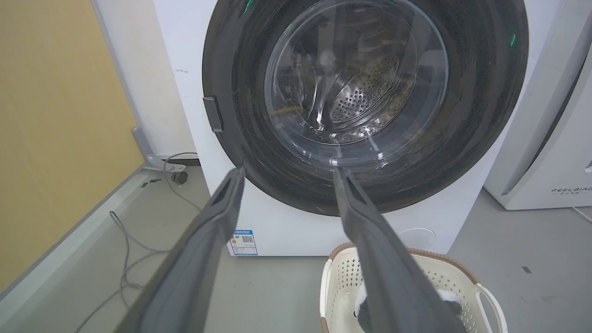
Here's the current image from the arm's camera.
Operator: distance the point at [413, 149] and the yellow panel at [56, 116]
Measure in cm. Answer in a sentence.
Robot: Going straight from the point at [413, 149] to the yellow panel at [56, 116] covers 100.5 centimeters.
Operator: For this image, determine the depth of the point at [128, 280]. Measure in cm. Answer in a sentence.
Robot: Judging by eye, the point at [128, 280] is 64.1 centimeters from the camera.
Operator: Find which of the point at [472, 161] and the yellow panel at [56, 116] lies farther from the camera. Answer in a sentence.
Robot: Depth comparison of the point at [472, 161] and the yellow panel at [56, 116]: the farther is the yellow panel at [56, 116].
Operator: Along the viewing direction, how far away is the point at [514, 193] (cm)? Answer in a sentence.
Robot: The camera is separated from the point at [514, 193] by 70.6 centimeters.
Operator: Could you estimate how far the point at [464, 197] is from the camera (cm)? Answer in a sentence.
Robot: The range from the camera to the point at [464, 197] is 49.2 centimeters.
